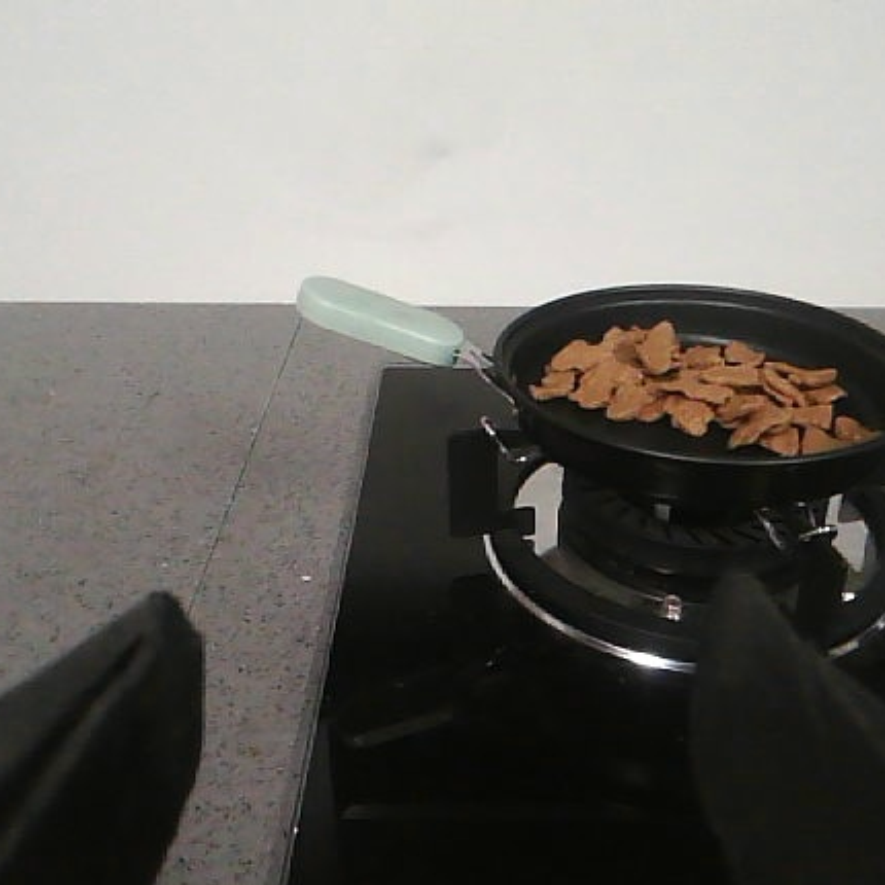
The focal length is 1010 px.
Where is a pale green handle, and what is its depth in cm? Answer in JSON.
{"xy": [381, 322], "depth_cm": 37.3}
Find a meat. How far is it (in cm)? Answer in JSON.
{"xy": [698, 387], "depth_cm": 40.5}
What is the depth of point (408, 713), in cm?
35.6
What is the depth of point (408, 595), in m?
0.412
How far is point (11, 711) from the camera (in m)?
0.084
